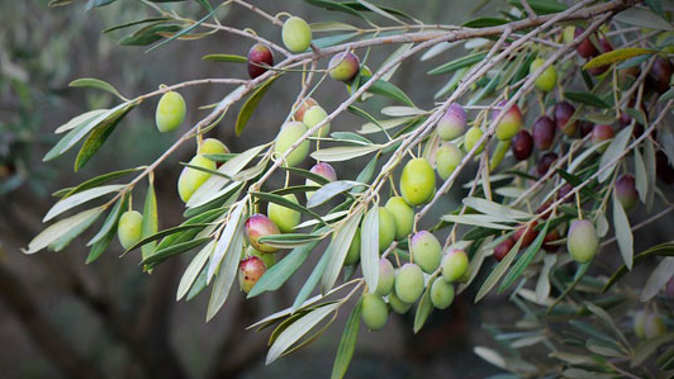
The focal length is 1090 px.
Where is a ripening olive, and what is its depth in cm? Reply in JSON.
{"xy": [417, 181], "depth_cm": 51.8}
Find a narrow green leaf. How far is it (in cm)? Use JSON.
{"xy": [226, 269], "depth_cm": 51.7}
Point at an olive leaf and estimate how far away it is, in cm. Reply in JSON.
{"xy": [370, 247], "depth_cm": 50.1}
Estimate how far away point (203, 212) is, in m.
0.532
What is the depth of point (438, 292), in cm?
59.6
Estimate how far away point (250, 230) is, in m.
0.512
